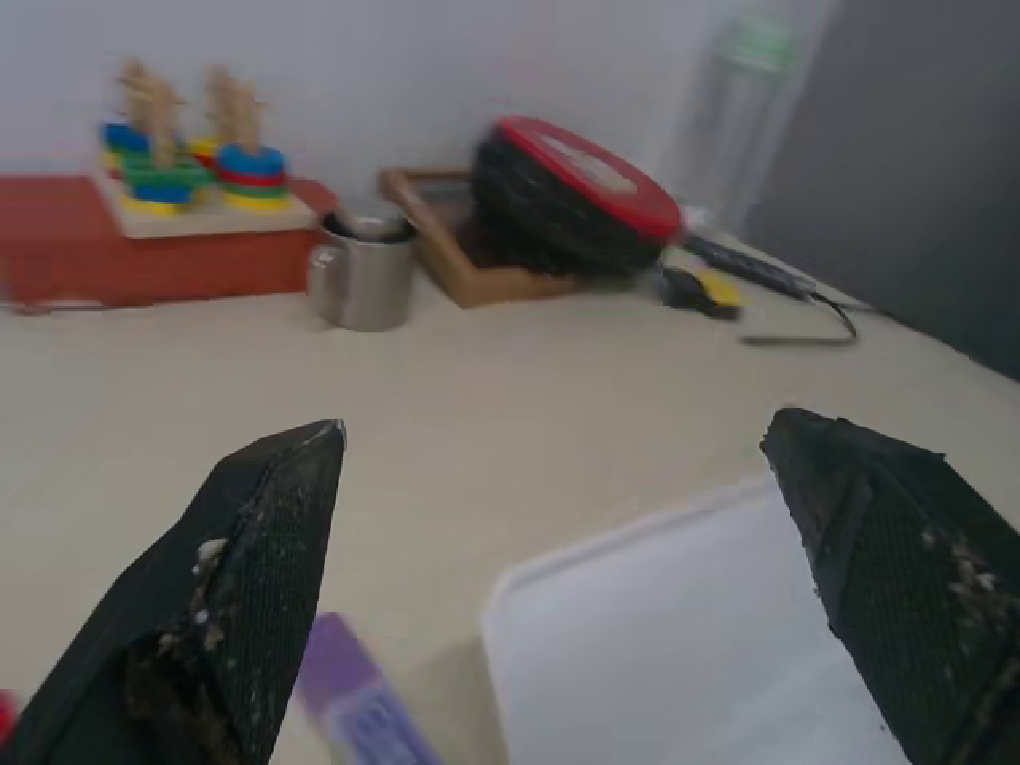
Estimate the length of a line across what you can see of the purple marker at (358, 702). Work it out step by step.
Real span ≈ 2.7 cm
Edges: (319, 728), (387, 684)
Apparent span = √((387 − 319)² + (728 − 684)²) = 81 px
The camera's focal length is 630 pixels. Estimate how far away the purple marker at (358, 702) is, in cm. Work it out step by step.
Distance from the camera = focal length × real span / apparent span = 630 × 2.7 / 81 = 21.0 cm
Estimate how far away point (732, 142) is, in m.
0.90
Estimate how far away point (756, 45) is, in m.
0.83
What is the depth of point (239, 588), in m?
0.06
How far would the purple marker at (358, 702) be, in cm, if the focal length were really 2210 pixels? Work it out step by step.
Distance from the camera = focal length × real span / apparent span = 2210 × 2.7 / 81 = 73.7 cm
